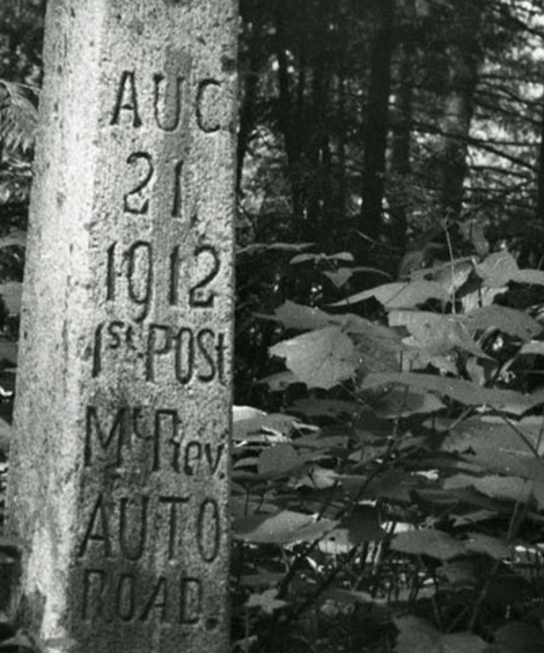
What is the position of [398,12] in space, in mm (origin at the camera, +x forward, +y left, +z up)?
(10479, -869, 2161)

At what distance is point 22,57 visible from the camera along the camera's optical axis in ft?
30.1

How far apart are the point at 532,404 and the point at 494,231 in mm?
5723

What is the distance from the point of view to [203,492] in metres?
3.77

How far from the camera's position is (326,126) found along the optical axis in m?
10.4

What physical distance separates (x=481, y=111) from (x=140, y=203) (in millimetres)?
10244

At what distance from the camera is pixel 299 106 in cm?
1041

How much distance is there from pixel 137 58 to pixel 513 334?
126cm

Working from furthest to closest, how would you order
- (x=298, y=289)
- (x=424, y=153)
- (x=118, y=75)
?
1. (x=424, y=153)
2. (x=298, y=289)
3. (x=118, y=75)

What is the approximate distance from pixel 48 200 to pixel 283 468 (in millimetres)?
953

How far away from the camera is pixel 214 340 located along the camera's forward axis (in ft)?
12.4

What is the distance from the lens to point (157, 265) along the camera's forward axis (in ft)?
12.2

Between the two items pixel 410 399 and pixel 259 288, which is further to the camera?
pixel 259 288

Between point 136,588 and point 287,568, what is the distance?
3.11ft

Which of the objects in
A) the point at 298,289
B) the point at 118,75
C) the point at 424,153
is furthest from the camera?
the point at 424,153

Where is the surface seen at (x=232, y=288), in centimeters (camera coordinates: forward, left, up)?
(380, 10, 10)

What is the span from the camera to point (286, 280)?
9033mm

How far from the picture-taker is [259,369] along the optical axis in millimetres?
8429

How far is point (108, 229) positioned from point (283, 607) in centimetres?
124

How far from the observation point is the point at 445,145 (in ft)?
41.5

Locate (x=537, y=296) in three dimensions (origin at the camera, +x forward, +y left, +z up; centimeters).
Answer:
(851, -148, 17)

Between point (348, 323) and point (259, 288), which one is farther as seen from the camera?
point (259, 288)

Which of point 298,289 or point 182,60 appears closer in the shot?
point 182,60
